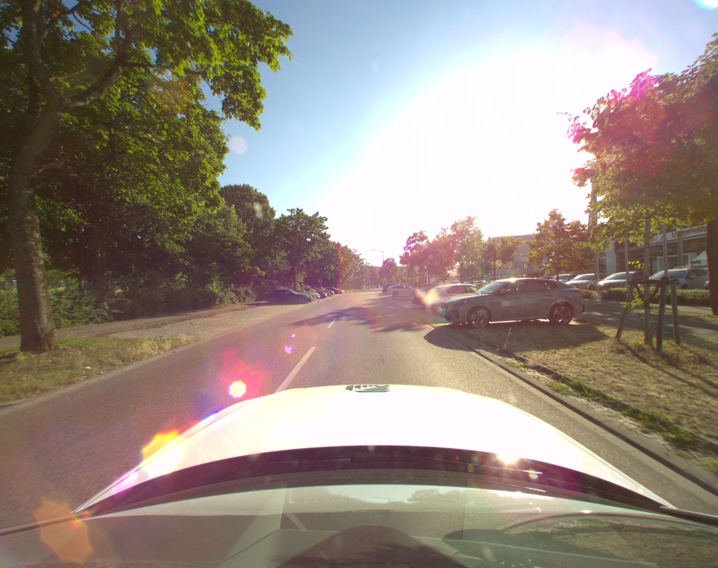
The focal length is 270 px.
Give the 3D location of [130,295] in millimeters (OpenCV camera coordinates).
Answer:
(-13161, 712, 15157)

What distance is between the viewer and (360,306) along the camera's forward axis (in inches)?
787

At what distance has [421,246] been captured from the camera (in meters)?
25.1

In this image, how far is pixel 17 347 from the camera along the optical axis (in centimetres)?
737

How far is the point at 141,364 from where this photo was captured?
6071mm

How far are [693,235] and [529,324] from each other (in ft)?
90.0

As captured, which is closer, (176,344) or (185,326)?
(176,344)

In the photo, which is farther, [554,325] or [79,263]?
[79,263]

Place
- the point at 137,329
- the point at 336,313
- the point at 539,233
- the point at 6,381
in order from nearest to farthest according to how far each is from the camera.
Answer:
the point at 6,381
the point at 137,329
the point at 336,313
the point at 539,233

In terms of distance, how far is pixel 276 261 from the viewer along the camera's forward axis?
33.1m

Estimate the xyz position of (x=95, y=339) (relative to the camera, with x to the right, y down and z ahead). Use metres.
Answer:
(-7.85, 1.65, 7.85)

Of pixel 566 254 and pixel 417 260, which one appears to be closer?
pixel 566 254

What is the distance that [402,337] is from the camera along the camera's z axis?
7.80 m

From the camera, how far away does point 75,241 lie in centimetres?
2477

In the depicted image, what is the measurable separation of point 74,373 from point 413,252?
2339 cm

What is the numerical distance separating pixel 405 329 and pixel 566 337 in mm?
4363

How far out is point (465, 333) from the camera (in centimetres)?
786

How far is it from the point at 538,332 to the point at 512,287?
116 inches

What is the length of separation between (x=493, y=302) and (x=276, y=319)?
34.5 feet

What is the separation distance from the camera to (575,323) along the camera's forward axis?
347 inches

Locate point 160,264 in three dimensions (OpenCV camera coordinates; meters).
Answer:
(-19.70, -1.71, 26.02)

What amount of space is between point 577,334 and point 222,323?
43.9 ft

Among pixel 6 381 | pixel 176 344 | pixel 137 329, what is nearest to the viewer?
pixel 6 381
